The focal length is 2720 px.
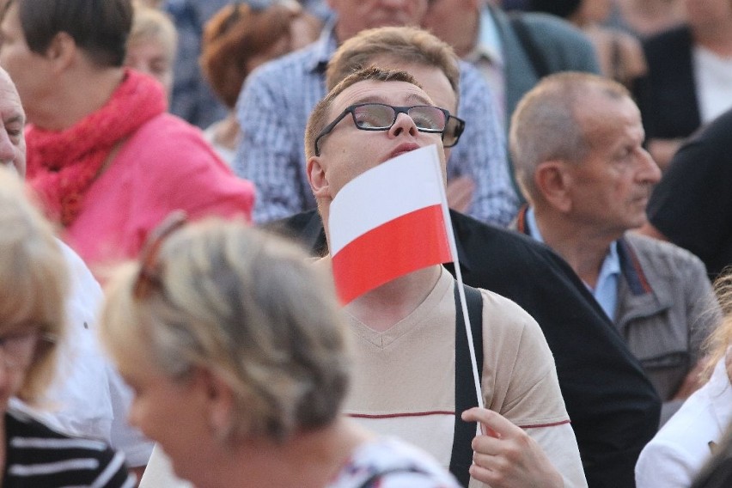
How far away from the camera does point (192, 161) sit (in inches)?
334

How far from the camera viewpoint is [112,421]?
6496 mm

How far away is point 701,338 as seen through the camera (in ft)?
29.7

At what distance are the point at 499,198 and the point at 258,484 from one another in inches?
221

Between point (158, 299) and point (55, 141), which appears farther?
point (55, 141)

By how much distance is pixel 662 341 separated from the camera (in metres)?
8.90

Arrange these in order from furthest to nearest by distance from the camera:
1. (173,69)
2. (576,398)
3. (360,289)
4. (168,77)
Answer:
(173,69), (168,77), (576,398), (360,289)

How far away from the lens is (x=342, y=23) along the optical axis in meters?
10.2

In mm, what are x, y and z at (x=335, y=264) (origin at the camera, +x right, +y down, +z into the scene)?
(-65, 43, 5785)

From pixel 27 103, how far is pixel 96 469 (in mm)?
4283

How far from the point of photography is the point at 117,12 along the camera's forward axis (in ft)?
28.5

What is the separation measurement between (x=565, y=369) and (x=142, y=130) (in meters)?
1.95

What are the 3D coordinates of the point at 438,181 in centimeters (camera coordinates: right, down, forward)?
(15, -13, 574)

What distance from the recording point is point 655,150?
13.0 meters

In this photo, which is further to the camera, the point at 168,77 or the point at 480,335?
the point at 168,77

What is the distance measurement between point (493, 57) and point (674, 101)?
6.34 ft

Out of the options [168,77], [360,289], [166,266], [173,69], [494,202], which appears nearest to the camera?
[166,266]

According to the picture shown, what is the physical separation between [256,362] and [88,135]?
459cm

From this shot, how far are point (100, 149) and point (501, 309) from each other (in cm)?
271

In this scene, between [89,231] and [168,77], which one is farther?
[168,77]

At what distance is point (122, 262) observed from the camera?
448cm

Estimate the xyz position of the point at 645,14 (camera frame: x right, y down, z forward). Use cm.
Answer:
(180, -148, 1744)

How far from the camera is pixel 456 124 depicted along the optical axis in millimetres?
6992
